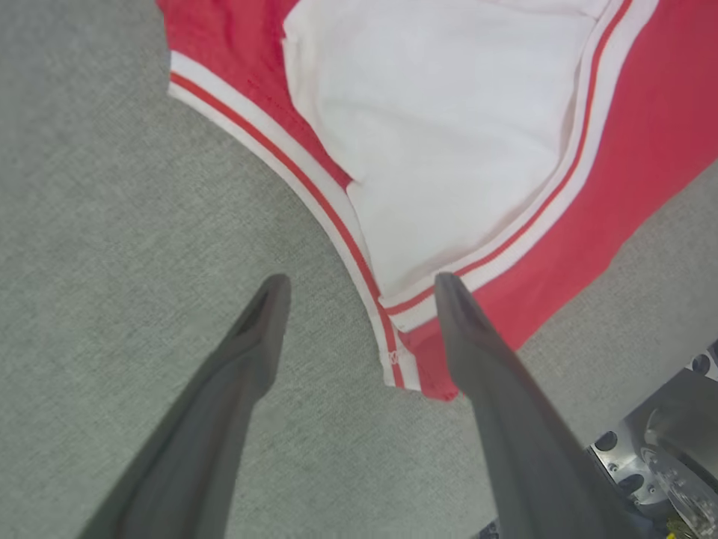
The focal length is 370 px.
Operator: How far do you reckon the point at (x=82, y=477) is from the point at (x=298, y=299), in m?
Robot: Around 0.131 meters.
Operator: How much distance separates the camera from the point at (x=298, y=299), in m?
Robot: Around 0.161 meters.
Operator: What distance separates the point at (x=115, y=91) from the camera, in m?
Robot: Around 0.149 meters.
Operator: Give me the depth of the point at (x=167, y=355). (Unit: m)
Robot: Around 0.163 meters.
